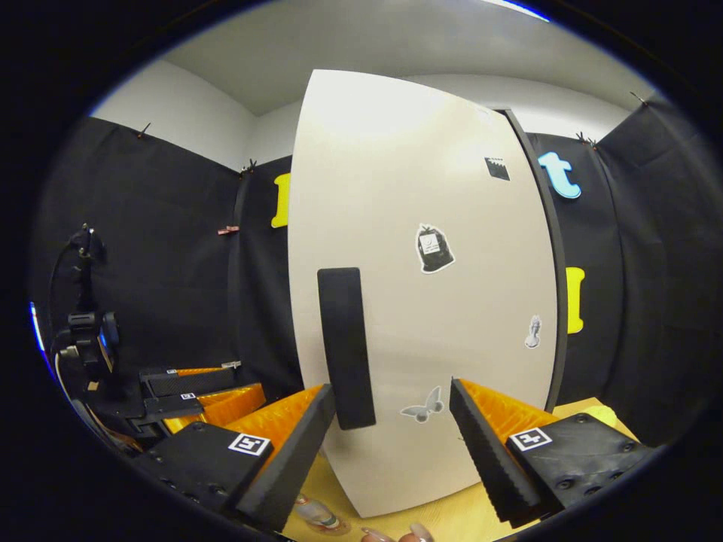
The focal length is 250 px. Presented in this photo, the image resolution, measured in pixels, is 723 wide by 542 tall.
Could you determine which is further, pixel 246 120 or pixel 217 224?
pixel 246 120

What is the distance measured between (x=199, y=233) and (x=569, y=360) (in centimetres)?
184.0

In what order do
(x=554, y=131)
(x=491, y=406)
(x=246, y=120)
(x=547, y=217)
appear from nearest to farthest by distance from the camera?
(x=491, y=406) → (x=547, y=217) → (x=554, y=131) → (x=246, y=120)

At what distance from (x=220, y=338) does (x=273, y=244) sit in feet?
1.898

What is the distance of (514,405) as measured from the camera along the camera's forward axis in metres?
0.086

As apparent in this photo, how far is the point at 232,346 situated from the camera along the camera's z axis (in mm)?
1030

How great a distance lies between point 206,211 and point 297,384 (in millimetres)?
1046

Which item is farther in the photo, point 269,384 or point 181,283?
point 269,384

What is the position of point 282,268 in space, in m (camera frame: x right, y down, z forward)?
(-0.355, -0.015, 1.043)

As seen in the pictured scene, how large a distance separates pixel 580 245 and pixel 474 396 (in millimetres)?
1085

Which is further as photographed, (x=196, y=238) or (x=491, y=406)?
(x=196, y=238)

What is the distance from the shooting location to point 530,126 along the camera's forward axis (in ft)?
2.744

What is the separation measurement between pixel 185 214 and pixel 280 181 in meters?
0.514

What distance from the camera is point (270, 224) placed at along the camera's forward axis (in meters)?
1.084

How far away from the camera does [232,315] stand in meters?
1.080

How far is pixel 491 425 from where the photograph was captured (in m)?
0.075

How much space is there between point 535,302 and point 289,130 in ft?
5.041

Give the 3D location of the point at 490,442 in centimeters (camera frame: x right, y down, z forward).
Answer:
(4.9, 7.8, 6.2)

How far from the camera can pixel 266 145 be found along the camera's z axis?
1225 millimetres

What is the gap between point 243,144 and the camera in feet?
4.334

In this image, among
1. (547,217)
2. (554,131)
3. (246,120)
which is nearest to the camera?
(547,217)

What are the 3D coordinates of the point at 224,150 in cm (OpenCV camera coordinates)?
(-89.3, -86.3, 116.3)

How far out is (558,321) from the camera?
268mm
